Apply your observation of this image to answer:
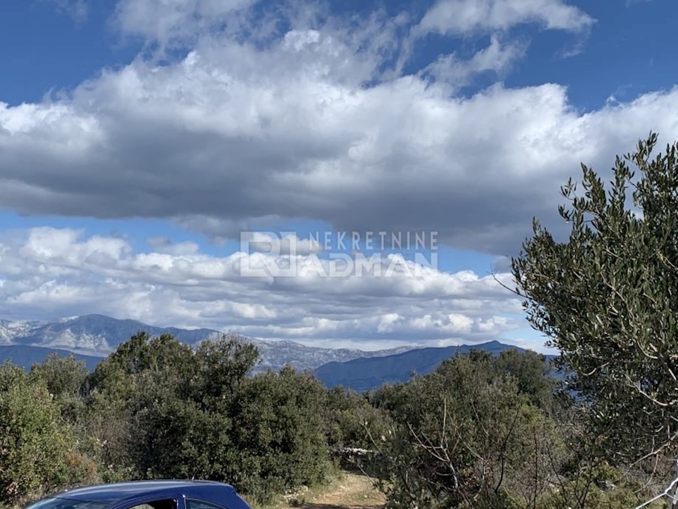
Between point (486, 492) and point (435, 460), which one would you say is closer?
point (486, 492)

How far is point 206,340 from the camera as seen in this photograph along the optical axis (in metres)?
22.8

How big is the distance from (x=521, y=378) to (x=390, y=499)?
4971cm

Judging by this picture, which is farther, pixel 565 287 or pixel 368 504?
pixel 368 504

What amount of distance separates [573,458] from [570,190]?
15.5 feet

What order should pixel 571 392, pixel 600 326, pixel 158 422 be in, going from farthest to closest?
pixel 158 422, pixel 571 392, pixel 600 326

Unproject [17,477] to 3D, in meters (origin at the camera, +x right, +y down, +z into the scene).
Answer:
(-7.55, 5.23, 13.73)

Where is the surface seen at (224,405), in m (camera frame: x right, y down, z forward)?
(-4.21, 5.57, 21.47)

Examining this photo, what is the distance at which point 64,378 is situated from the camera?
48.6 meters

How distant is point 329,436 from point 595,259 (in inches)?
1308

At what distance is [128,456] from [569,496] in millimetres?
16237

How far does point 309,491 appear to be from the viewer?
23.0 m

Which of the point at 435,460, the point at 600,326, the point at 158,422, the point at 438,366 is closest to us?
the point at 600,326

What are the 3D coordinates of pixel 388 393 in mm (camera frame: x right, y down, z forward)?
(4406, 12388, 52031)

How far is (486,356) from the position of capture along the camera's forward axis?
61.6m

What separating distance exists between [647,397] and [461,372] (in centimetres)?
1673

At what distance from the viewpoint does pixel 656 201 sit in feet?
21.4

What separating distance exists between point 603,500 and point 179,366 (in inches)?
814

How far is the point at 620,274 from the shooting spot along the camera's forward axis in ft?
18.6

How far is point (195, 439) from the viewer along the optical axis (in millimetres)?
20766

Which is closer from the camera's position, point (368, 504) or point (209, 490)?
point (209, 490)

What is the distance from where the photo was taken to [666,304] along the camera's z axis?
5230 mm

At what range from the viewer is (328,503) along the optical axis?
2192 centimetres
